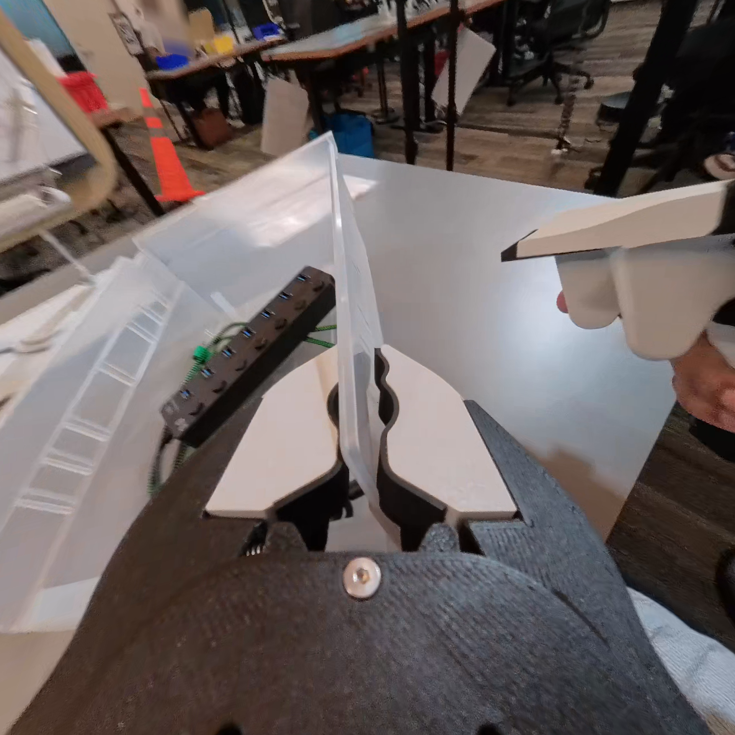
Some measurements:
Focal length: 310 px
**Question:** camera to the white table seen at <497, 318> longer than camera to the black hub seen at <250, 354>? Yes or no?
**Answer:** Yes.

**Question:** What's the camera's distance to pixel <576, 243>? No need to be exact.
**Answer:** 4in.

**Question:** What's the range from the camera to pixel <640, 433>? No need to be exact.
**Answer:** 8in.

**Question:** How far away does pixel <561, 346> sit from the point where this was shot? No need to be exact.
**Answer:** 10in.

